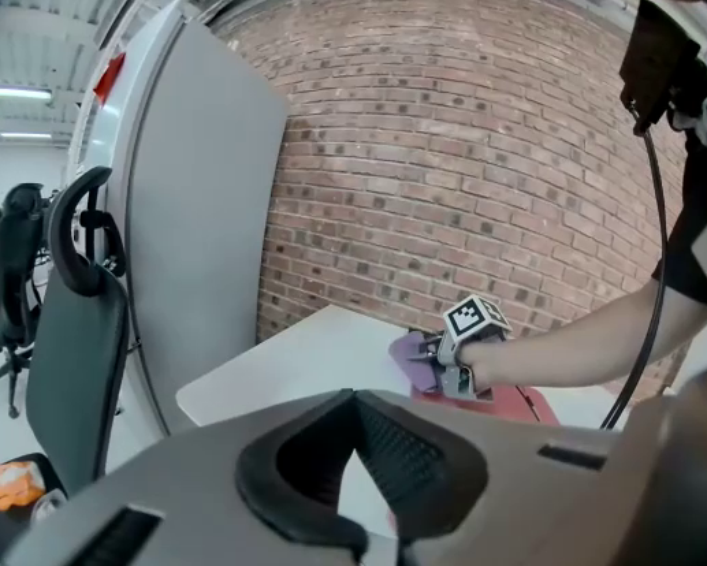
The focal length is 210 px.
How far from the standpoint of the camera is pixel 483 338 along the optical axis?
0.287 meters

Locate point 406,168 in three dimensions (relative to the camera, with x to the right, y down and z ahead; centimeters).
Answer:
(17.6, -38.0, 62.8)

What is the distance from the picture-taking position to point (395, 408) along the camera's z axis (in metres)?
0.081

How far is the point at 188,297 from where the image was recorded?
50.5 cm

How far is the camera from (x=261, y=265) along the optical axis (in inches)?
34.31

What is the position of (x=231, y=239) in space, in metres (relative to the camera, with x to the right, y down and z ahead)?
(-0.397, -0.144, 0.614)

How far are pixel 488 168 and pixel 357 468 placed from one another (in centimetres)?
81.6

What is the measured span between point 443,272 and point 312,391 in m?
0.536

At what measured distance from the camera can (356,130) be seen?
652 mm

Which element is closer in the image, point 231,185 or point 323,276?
point 231,185

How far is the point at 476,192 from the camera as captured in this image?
573 mm

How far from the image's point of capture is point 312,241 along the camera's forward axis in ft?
2.545

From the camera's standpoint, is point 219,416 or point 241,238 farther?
point 241,238

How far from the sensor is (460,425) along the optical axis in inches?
2.50

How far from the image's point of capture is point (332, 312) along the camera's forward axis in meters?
0.723

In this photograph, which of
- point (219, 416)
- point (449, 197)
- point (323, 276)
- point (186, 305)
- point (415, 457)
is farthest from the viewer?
point (323, 276)

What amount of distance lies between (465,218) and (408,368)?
500 mm

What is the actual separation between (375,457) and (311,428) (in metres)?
0.042

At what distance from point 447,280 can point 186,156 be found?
0.827 m

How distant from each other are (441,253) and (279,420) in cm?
67.1

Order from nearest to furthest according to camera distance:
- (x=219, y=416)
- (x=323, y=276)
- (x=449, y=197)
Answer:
(x=219, y=416) < (x=449, y=197) < (x=323, y=276)

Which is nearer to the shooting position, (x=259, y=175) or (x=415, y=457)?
(x=415, y=457)

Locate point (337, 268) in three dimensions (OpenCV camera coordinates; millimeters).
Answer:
(-61, -54, 764)
